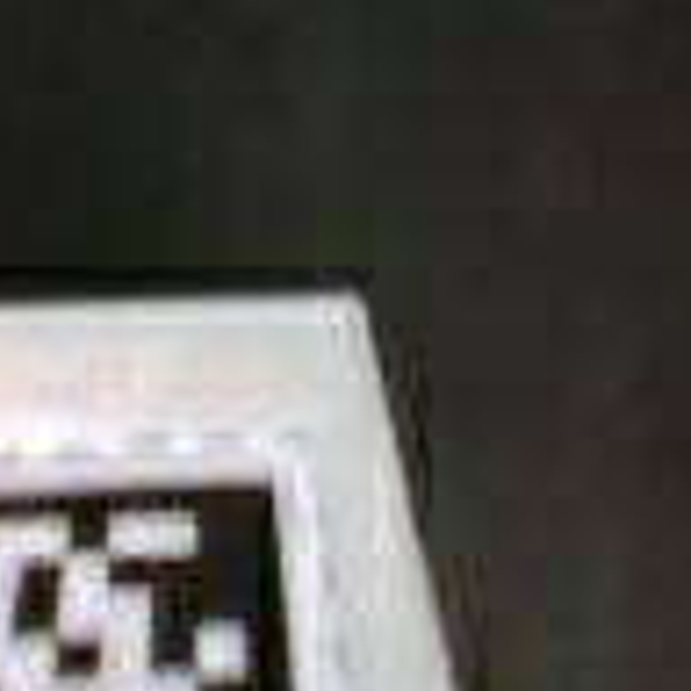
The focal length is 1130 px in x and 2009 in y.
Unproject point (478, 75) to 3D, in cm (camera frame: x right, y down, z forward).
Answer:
(1.6, -1.8, 13.7)

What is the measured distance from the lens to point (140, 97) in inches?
5.17

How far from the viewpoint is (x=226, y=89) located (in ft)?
0.436

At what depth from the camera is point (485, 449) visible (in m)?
0.149

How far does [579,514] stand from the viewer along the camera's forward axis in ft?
0.501

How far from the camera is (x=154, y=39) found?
130 mm

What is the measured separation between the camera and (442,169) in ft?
0.457

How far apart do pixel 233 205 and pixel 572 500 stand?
1.95 inches

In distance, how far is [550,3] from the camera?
5.38 inches

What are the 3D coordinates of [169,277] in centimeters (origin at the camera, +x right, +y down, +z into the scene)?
(-2.1, -0.5, 13.7)

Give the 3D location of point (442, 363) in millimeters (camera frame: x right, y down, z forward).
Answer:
(12, 1, 145)

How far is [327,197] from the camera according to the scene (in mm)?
138

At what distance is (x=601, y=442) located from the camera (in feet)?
0.495
